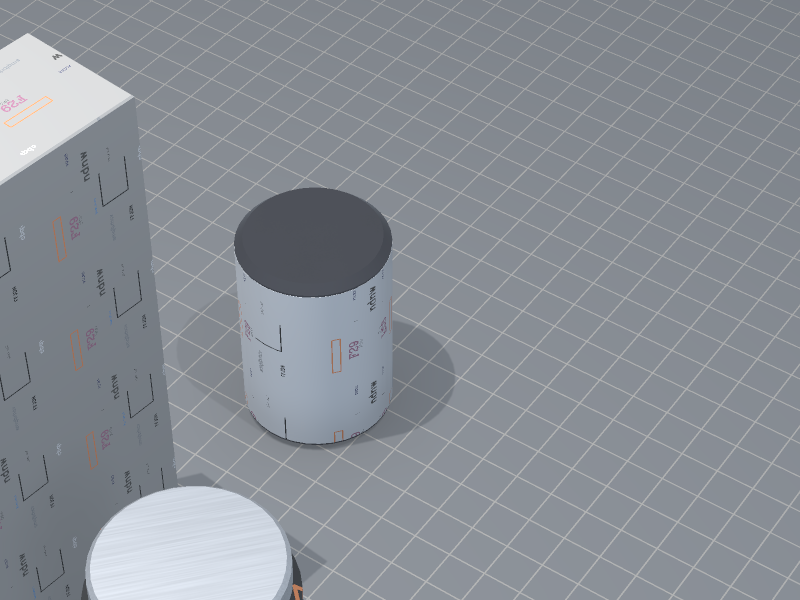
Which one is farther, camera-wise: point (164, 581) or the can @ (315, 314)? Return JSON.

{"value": "can @ (315, 314)"}

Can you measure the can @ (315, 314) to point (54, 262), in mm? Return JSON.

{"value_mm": 193}

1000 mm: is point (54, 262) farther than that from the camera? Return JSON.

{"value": false}

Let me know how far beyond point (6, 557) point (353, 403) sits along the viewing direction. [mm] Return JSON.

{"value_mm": 149}

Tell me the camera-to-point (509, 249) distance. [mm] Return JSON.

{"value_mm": 1137}

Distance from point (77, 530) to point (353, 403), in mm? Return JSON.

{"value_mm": 171}

